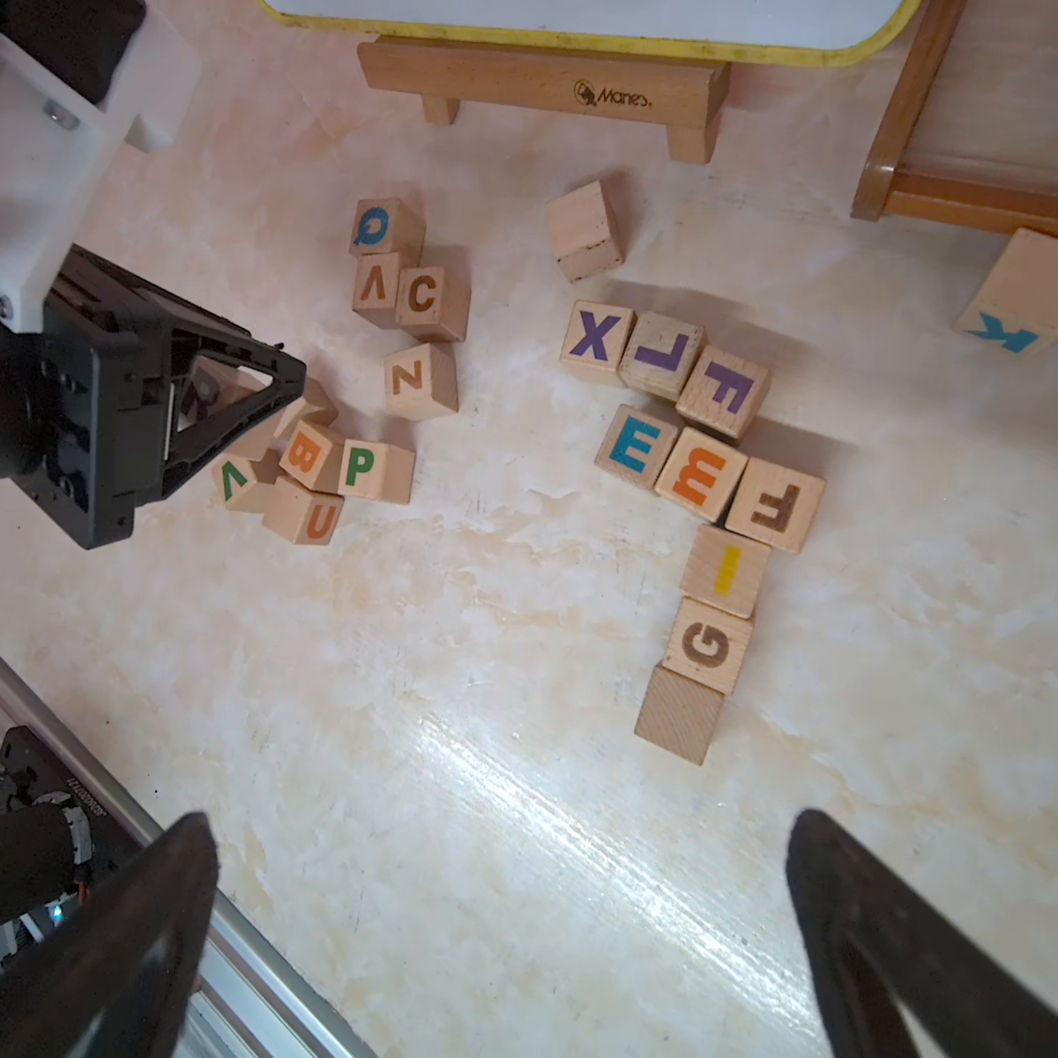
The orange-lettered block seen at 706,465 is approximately 3 centimetres in width.
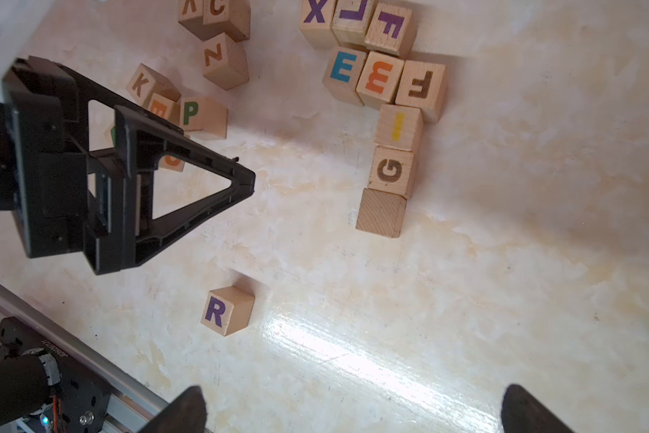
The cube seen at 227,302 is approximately 4 centimetres in width.
